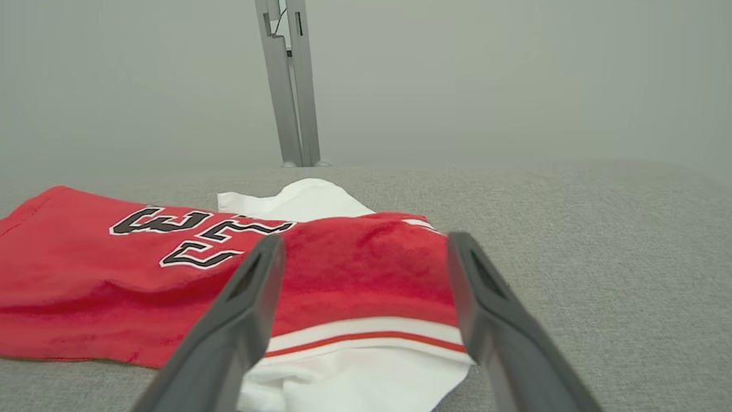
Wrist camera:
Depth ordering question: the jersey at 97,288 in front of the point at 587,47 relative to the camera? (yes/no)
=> Yes.
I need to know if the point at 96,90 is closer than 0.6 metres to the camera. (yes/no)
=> No.
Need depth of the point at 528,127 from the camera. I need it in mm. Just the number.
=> 729
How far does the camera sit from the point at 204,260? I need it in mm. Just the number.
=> 256
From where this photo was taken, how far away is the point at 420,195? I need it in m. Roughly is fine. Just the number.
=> 0.40
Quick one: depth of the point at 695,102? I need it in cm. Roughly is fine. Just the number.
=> 69
